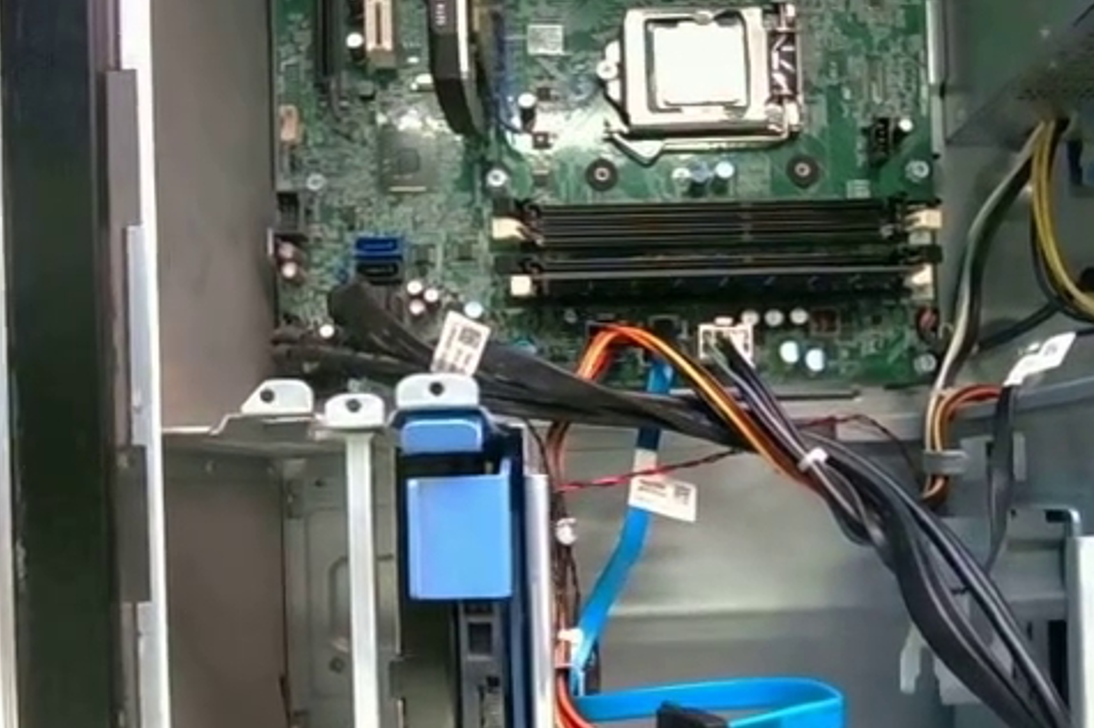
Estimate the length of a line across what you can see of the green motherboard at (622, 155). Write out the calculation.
Actual span ≈ 24.2 cm
Endpoints: (277, 155), (931, 155)
Span in the image = 931 - 277 = 654 px
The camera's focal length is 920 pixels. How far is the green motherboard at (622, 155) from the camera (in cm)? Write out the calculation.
Distance from the camera = focal length × actual span / span in the image = 920 × 24.2 / 654 = 34.0 cm
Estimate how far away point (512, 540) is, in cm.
20.0
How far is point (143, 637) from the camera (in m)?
0.18
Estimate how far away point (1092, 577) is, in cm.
19.3
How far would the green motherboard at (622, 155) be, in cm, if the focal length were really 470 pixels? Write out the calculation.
Distance from the camera = focal length × actual span / span in the image = 470 × 24.2 / 654 = 17.4 cm
